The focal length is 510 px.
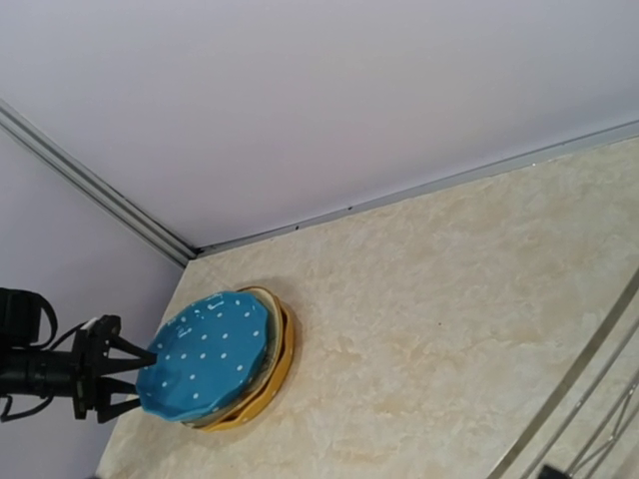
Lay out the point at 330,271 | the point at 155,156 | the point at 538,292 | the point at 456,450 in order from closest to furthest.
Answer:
the point at 456,450 < the point at 538,292 < the point at 330,271 < the point at 155,156

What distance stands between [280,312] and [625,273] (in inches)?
14.98

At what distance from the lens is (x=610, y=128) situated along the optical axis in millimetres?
497

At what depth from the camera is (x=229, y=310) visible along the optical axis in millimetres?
666

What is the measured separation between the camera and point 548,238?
1.529ft

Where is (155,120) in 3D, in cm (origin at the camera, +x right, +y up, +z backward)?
(-23.2, 17.4, -71.2)

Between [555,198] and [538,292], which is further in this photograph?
[555,198]

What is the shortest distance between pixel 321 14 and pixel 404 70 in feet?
0.355

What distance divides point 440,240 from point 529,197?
0.109m

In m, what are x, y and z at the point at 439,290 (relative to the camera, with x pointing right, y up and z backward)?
(0.130, -0.053, -0.518)

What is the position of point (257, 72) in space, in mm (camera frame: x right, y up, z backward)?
(-69, 201, -593)

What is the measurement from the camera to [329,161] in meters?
0.687

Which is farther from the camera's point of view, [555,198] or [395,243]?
[395,243]

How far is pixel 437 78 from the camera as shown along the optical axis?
532 mm

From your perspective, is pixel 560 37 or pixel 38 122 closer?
pixel 560 37

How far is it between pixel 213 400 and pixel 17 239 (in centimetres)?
46.3

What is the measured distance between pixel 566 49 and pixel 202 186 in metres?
0.570

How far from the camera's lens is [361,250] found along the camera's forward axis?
2.103 ft

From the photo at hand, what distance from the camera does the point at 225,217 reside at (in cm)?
87.3

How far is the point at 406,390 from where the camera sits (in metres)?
0.471

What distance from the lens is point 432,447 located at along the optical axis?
16.36 inches

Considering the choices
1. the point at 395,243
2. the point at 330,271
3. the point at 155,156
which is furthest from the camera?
the point at 155,156

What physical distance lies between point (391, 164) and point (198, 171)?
0.311 m
